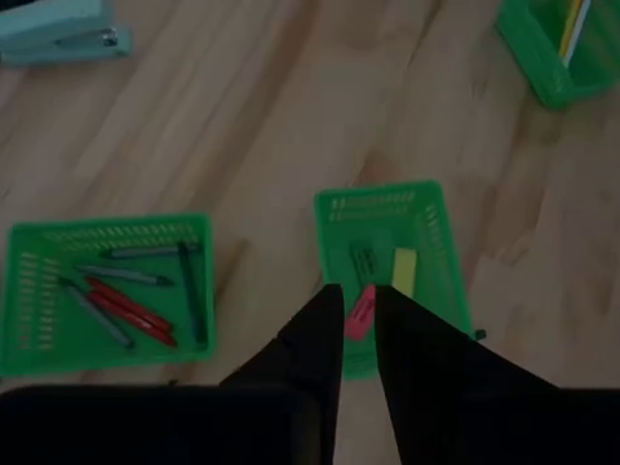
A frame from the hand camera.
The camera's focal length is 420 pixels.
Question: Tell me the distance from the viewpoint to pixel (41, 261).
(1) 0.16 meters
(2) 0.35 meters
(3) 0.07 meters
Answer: 2

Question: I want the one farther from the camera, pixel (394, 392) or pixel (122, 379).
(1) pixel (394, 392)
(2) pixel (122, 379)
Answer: 2

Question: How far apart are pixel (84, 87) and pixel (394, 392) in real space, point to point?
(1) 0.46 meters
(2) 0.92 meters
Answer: 1

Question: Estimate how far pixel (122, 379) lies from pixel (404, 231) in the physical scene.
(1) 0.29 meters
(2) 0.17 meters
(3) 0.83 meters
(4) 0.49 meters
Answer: 1

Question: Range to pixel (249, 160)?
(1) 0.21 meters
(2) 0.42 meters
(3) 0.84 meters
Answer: 2

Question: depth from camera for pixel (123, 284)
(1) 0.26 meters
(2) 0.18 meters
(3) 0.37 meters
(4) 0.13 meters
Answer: 3

